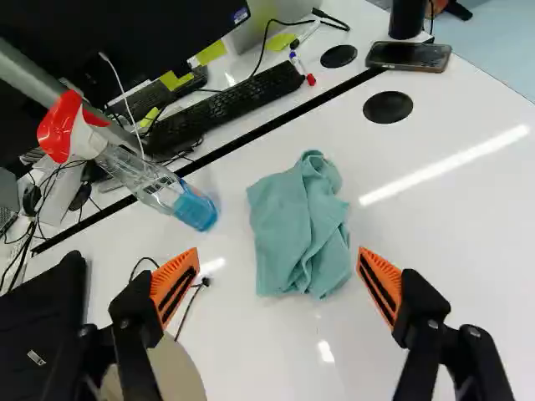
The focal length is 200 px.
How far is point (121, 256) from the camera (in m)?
0.44
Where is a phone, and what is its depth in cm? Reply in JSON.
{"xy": [428, 58], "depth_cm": 40.8}
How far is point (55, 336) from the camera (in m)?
0.36
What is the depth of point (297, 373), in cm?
26.4
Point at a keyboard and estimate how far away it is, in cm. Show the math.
Position in the image: (173, 134)
Edges: (145, 148), (298, 72)
Size in the image = √((298 − 145)² + (148 − 72)²) = 171 px
True size ≈ 43.9 cm
Distance = focal length × true size / size in the image = 200 × 43.9 / 171 = 51.3 cm
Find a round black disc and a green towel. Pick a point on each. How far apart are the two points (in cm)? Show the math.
Round black disc: at (340, 54), depth ≈ 50.3 cm
Green towel: at (298, 215), depth ≈ 30.4 cm
Offset across the image ≈ 42.1 cm
Depth offset = 50.3 − 30.4 = 19.9 cm
Straight-line distance = √(offset across the image² + depth offset²) = √(42.1² + 19.9²) = 46.6 cm
